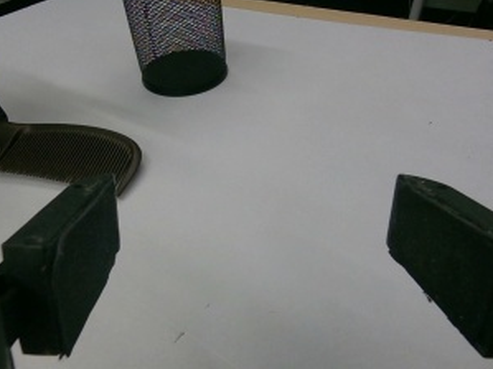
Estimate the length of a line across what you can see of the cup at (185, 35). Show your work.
True span ≈ 7.6 cm
Opposite edges: (132, 40), (223, 32)
Apparent span = sqrt((223 - 132)^2 + (40 - 32)^2) = 91 px
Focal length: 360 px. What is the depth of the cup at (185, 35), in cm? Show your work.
Distance from the camera = focal length * true span / apparent span = 360 * 7.6 / 91 = 30.1 cm
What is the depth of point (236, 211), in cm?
21.6
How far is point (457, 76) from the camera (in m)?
0.306
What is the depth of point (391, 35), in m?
0.375
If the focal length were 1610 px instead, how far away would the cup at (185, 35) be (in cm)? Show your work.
Distance from the camera = focal length * true span / apparent span = 1610 * 7.6 / 91 = 134.5 cm
